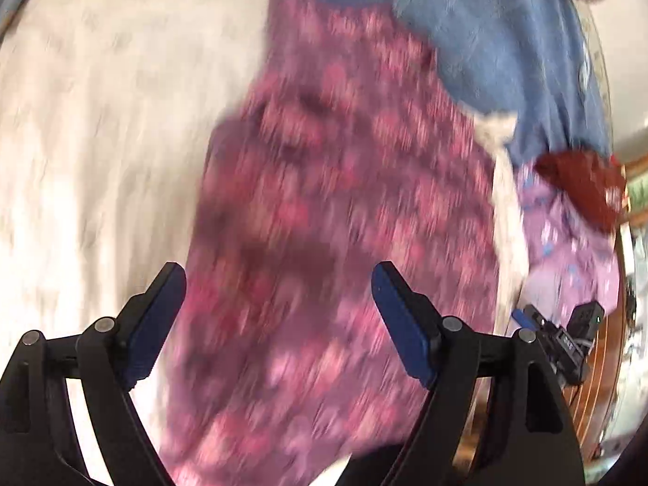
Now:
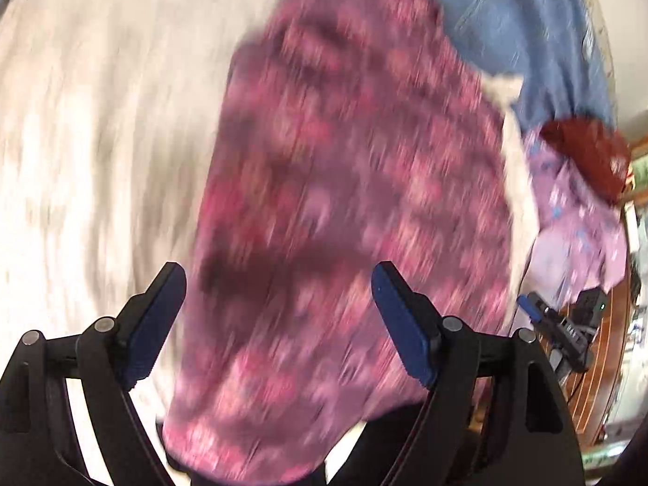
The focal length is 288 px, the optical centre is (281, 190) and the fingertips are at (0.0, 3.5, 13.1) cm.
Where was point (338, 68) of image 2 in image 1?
[320, 142]
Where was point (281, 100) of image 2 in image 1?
[258, 184]
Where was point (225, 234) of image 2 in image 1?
[200, 328]
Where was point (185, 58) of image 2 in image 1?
[164, 137]
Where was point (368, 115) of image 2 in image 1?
[350, 187]
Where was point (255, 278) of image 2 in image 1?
[230, 359]
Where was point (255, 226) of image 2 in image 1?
[229, 316]
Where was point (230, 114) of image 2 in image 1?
[206, 208]
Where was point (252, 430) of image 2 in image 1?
[230, 476]
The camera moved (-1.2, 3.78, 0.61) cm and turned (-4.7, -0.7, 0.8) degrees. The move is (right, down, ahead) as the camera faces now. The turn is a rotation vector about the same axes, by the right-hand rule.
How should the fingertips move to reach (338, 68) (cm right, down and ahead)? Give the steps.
Match in image 1: (320, 142)
Lens distortion: too large to triangulate
Depth by eye ≈ 20.5 cm
Right of the camera ≈ 4.4 cm
Down from the camera ≈ -9.4 cm
From the fingertips = (right, down, depth) − fingertips = (4.4, -9.4, 20.5) − (0.0, 3.5, 13.1) = (4.4, -12.9, 7.4) cm
Is that point where the fingertips would close? no
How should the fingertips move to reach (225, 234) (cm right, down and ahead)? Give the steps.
Match in image 1: (200, 328)
Lens distortion: too large to triangulate
Depth by eye ≈ 13.6 cm
Right of the camera = (x − centre x) × depth / focal length = (225 − 281) × 13.6 / 288 = -2.6 cm
Down from the camera = (y − centre y) × depth / focal length = (234 − 190) × 13.6 / 288 = 2.1 cm
From the fingertips = (right, down, depth) − fingertips = (-2.6, 2.1, 13.6) − (0.0, 3.5, 13.1) = (-2.6, -1.4, 0.5) cm
Is that point where the fingertips would close? maybe
